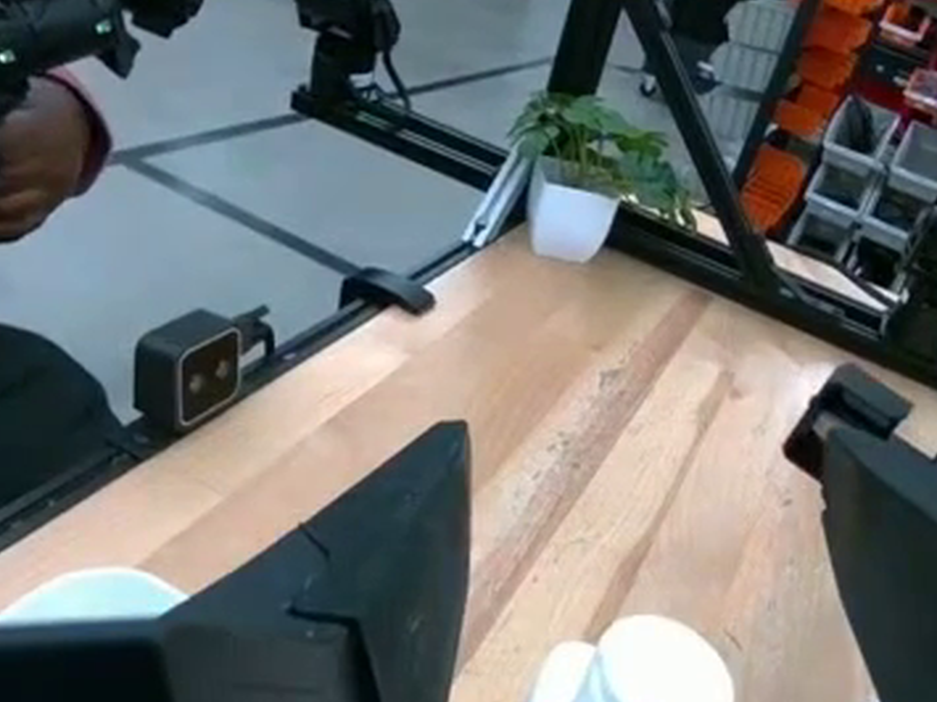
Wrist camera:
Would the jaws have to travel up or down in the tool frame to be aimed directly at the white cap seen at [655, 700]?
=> down
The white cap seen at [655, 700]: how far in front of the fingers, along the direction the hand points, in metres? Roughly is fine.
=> around 0.02 m
